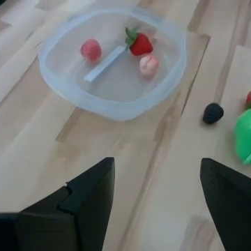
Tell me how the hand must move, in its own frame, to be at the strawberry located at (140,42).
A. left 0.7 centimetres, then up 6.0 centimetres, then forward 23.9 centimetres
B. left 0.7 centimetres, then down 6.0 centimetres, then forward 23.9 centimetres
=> A
